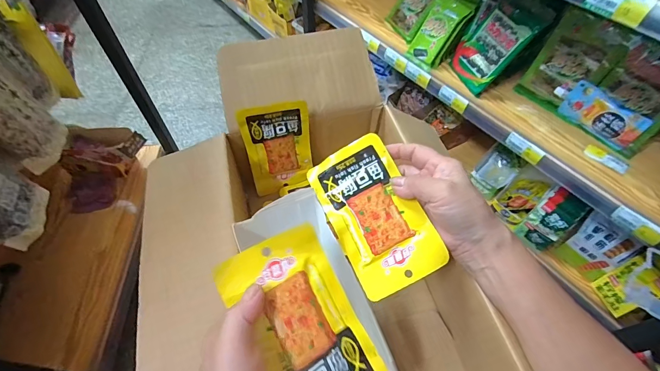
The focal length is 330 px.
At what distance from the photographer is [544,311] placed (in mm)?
279

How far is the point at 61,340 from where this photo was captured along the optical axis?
0.691m

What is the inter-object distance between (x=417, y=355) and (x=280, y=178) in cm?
29.9

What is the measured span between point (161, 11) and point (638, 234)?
1.985m

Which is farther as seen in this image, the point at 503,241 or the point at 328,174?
the point at 328,174

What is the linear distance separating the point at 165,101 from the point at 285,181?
102.1cm

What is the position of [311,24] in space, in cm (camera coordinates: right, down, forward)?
(-6.1, -52.5, 109.4)

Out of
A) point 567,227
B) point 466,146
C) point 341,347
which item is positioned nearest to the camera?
point 341,347

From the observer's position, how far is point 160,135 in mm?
985

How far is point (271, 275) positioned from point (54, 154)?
2.180ft

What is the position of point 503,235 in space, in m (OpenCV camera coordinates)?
(0.155, 0.045, 0.299)

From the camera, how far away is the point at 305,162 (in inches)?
19.64

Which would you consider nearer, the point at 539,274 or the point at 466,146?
the point at 539,274

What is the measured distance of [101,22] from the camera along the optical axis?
0.710m

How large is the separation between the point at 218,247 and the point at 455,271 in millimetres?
251

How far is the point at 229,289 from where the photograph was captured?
254 mm

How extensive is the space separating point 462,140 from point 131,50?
1.435 meters

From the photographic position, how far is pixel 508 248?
29.8 centimetres

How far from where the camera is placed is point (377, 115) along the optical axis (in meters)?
0.475

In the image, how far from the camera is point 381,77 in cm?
104.1

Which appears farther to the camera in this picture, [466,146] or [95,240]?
[466,146]

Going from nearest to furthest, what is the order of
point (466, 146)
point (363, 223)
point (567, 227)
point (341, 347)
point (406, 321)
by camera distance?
point (341, 347) < point (363, 223) < point (406, 321) < point (567, 227) < point (466, 146)

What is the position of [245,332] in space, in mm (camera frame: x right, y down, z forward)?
(-58, 101, 229)
